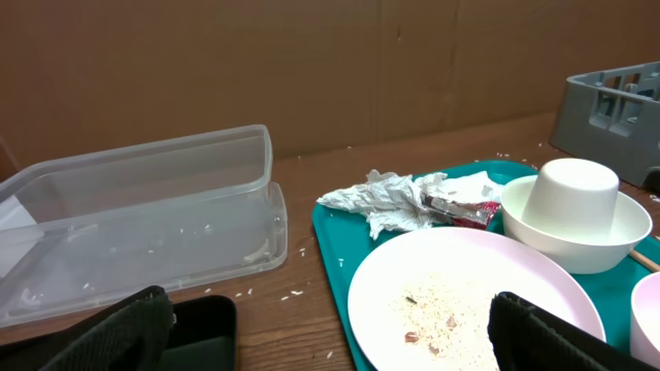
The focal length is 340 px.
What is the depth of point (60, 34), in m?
0.469
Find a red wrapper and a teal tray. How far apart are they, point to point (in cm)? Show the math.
Red wrapper: pixel (470, 215), depth ≈ 34.3 cm
Teal tray: pixel (347, 243), depth ≈ 37.8 cm
Gap across the image ≈ 13.0 cm
Depth gap = 37.8 - 34.3 = 3.5 cm
Total distance = √(gap across the image² + depth gap²) = √(13.0² + 3.5²) = 13.5 cm
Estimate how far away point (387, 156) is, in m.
0.573
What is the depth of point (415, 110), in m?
0.617
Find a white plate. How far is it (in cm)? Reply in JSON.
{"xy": [446, 248], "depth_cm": 33.0}
